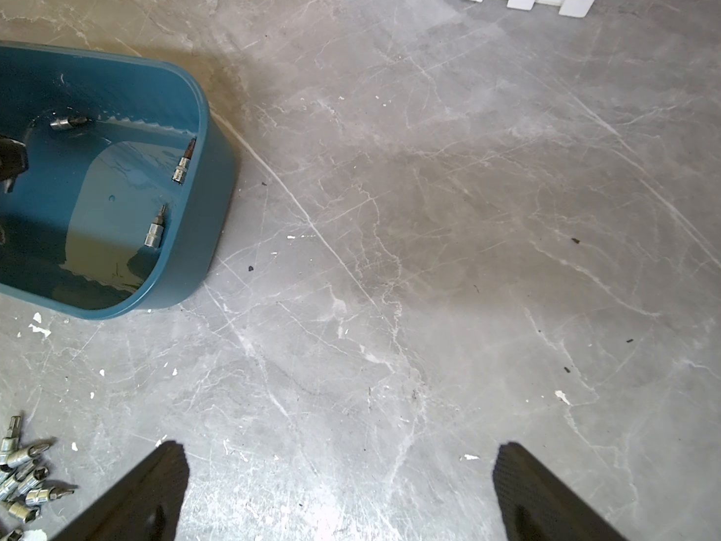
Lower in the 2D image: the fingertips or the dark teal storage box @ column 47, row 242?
The fingertips.

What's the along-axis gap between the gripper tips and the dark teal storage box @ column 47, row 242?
About 21cm.

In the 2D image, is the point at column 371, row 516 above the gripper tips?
No.

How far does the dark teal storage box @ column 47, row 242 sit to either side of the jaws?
Left 26cm.

